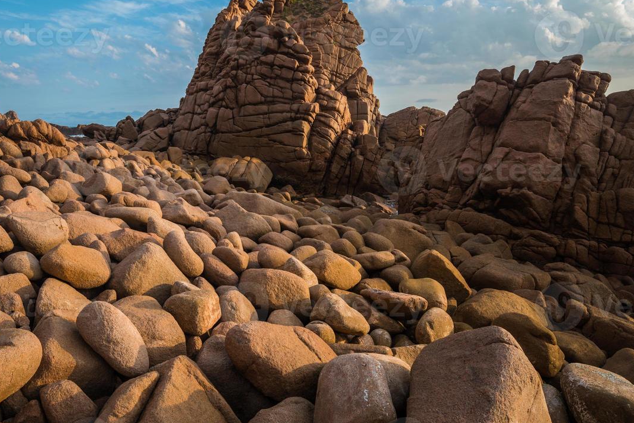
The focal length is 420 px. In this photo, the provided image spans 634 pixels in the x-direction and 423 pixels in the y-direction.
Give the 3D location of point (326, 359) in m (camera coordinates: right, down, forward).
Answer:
(0.09, 1.49, 4.35)

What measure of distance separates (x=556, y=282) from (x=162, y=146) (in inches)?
897

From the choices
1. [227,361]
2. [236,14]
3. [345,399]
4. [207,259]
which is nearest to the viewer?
[345,399]

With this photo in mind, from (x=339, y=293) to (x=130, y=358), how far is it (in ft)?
12.2

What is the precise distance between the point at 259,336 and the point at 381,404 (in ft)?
4.26

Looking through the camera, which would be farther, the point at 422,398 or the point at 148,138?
the point at 148,138

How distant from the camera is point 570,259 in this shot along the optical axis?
13.8 m

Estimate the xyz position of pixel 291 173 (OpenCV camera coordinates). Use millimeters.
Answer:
(-1523, -2268, 24291)

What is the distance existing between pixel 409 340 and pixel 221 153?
20502 millimetres

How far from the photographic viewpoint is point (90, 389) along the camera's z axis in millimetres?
3727

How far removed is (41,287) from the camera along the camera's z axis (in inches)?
175

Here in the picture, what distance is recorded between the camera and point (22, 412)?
3294 mm

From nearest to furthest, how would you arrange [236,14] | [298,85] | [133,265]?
[133,265] < [298,85] < [236,14]

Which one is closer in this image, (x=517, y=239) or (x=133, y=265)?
(x=133, y=265)

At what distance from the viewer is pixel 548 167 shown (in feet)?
46.3

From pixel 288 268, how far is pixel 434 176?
11465 mm

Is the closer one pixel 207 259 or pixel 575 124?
pixel 207 259

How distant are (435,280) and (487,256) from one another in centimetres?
407

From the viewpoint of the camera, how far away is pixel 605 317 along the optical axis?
817 cm

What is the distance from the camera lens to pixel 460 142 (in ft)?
54.6

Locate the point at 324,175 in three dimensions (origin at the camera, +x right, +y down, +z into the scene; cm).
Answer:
(42, -224, 2523)

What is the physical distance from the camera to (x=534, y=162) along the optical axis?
14138 millimetres

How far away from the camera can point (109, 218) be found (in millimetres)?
6791
